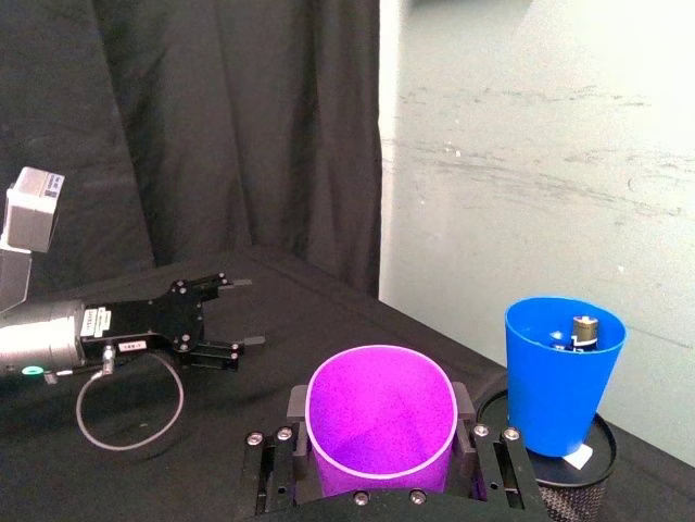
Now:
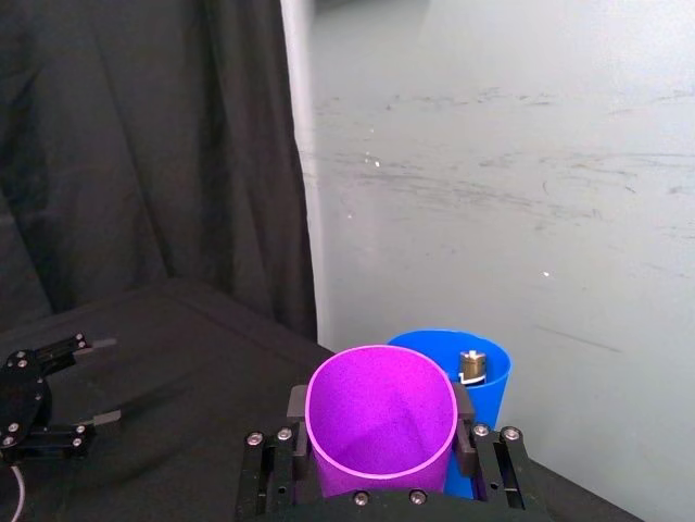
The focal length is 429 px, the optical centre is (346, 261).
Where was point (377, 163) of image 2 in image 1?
[458, 153]
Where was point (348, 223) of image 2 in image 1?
[420, 208]
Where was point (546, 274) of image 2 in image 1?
[620, 268]
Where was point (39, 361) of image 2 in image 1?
[194, 290]
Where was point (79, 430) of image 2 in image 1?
[234, 347]
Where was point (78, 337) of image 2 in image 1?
[221, 275]
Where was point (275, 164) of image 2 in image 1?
[357, 148]
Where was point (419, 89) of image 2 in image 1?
[510, 84]
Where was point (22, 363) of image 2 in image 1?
[182, 290]
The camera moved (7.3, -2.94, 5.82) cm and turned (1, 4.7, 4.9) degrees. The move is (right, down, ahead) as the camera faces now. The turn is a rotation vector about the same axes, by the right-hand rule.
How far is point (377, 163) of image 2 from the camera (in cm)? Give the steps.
Match in image 1: (458, 153)
Lens distortion: small
Corrected for the turn = (458, 153) rotated by (-1, -4.7, -4.9) degrees = (412, 155)
Shift in x = 412 − 377 = 35 px
Pixels from centre = 412 − 346 = 66 px
Depth = (focal length × move right − pixels from centre × move ahead) / shift = (429 × 7.3 − 66 × 5.82) / 35 = (3131.7 − 384.12) / 35 = 2747.58 / 35 = 78.5 cm
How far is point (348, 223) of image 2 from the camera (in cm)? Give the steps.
Match in image 1: (420, 208)
Lens distortion: small
Corrected for the turn = (420, 208) rotated by (-1, -4.7, -4.9) degrees = (380, 212)
Shift in x = 380 − 348 = 32 px
Pixels from centre = 380 − 346 = 34 px
Depth = (focal length × move right − pixels from centre × move ahead) / shift = (429 × 7.3 − 34 × 5.82) / 32 = (3131.7 − 197.88) / 32 = 2933.82 / 32 = 91.7 cm
